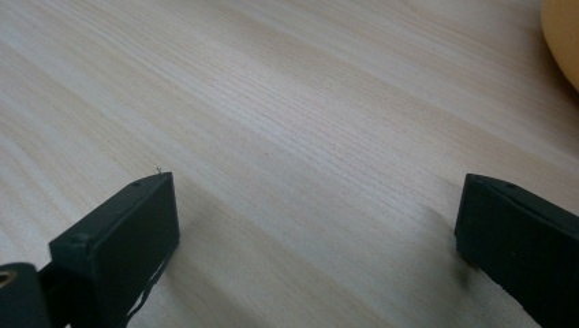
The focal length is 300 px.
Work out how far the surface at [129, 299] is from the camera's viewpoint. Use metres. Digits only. 0.064
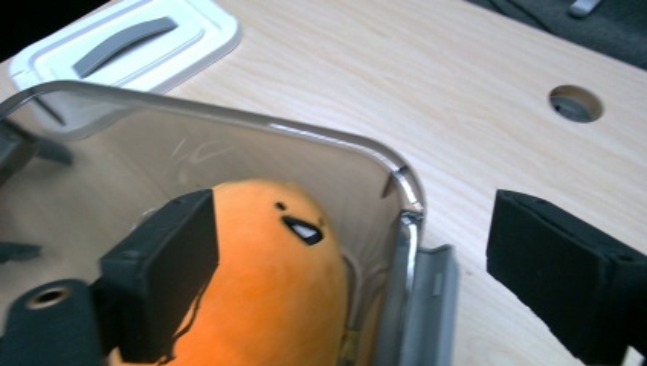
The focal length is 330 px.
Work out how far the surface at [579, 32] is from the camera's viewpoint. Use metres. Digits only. 1.290
